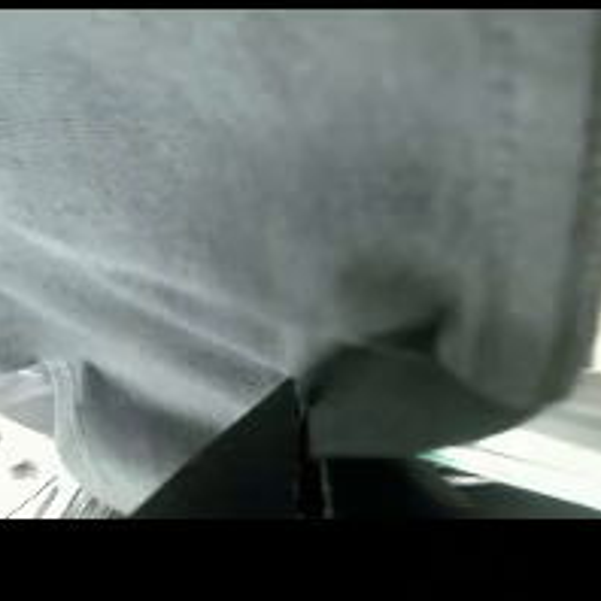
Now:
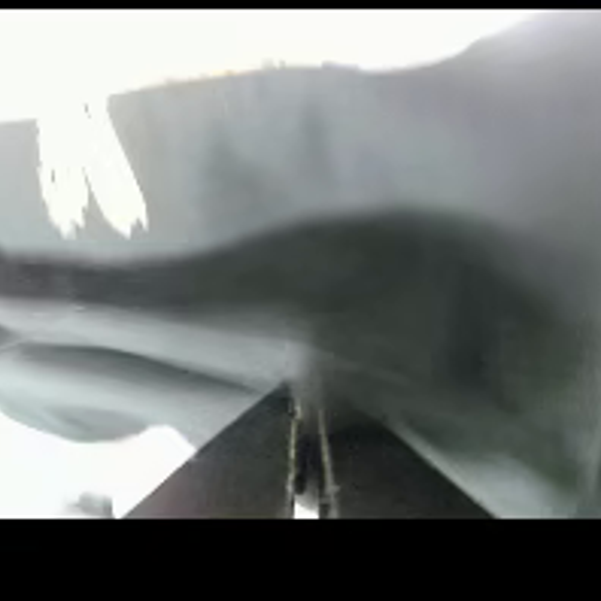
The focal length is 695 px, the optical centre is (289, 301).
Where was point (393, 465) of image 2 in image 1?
on the gripper
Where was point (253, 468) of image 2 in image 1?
on the gripper
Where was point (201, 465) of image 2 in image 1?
on the gripper
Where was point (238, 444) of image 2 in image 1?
on the gripper
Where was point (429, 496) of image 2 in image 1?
on the gripper
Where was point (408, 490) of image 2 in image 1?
on the gripper
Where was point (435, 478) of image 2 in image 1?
on the gripper
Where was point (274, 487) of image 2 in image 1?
on the gripper
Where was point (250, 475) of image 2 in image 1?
on the gripper
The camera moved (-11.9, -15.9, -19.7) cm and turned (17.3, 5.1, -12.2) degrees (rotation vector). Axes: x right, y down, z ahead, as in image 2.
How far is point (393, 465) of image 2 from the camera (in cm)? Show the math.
Same point in image 1: it moves with the camera, so can't triangulate
Estimated depth ≈ 11.5 cm
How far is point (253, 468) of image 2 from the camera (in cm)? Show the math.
Same point in image 1: it moves with the camera, so can't triangulate
Estimated depth ≈ 11.3 cm
